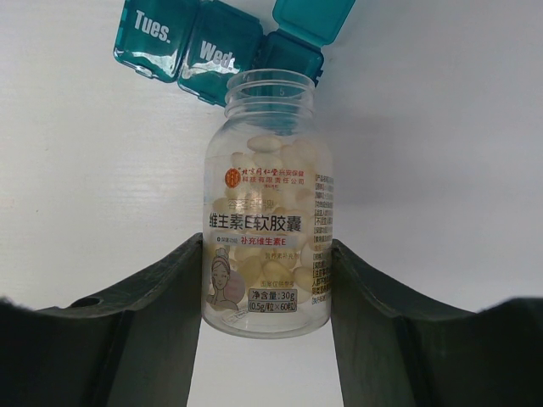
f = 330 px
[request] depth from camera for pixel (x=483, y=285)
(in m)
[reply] 0.216 meters
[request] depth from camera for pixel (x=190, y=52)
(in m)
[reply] 0.146 meters
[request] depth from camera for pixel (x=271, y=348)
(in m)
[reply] 0.239 meters
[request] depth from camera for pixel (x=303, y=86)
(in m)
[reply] 0.120 meters
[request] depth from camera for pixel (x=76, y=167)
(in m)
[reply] 0.190 meters
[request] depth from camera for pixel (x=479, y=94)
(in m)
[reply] 0.171 meters
